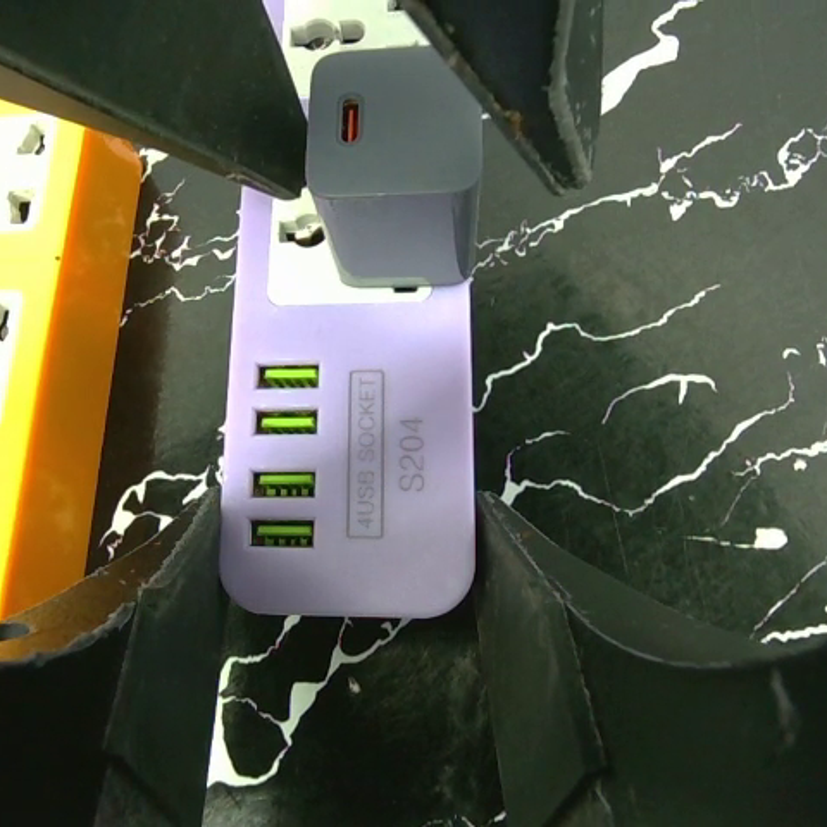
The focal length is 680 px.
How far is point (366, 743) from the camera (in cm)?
14.4
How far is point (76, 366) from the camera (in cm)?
15.9
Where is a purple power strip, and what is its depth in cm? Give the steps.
Pixel: (390, 512)
Edge pixels: (227, 400), (470, 409)
Span in the image = sqrt((470 - 227)^2 + (409 - 400)^2) = 243 px
Real span: about 4.8 cm
Distance = focal length * real span / span in the image = 680 * 4.8 / 243 = 13.4 cm
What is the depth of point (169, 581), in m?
0.096
